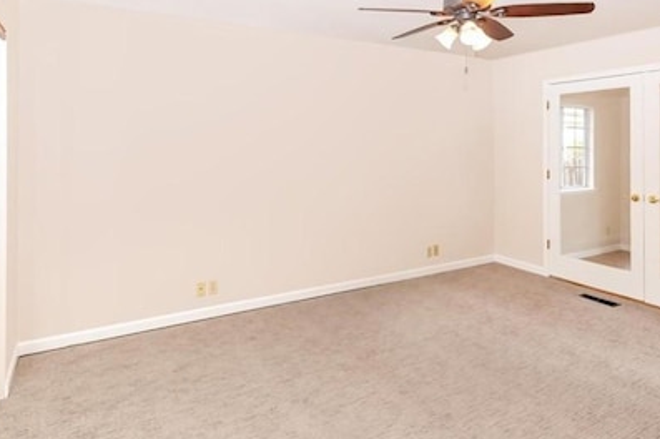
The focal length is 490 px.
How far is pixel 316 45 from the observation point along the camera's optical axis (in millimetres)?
4470

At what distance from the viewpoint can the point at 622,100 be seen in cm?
422

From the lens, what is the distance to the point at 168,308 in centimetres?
413

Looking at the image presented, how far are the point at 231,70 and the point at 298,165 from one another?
1.02 meters

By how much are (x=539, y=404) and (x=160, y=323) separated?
284 cm

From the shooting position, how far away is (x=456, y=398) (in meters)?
2.82

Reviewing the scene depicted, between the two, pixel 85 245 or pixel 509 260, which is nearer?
pixel 85 245

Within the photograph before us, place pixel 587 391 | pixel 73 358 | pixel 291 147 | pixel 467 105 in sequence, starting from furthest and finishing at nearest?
1. pixel 467 105
2. pixel 291 147
3. pixel 73 358
4. pixel 587 391

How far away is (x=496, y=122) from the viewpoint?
554 centimetres

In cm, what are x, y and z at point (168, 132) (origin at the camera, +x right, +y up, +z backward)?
(-126, 71, -397)

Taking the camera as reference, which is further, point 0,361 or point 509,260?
point 509,260

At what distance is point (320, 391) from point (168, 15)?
9.87 ft

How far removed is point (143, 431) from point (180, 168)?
2.03 m

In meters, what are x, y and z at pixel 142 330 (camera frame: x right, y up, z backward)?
(-1.42, -0.82, -4.03)

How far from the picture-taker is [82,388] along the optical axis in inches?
124

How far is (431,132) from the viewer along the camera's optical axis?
5211 mm

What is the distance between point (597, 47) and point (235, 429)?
4389 mm

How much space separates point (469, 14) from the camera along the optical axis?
8.48 feet

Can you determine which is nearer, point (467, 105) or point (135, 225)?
point (135, 225)

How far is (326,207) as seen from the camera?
4724mm

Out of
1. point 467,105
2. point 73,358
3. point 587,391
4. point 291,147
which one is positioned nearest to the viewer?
point 587,391

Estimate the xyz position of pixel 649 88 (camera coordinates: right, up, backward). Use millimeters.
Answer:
(2824, 1150, -3944)

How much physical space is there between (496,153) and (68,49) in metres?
4.37
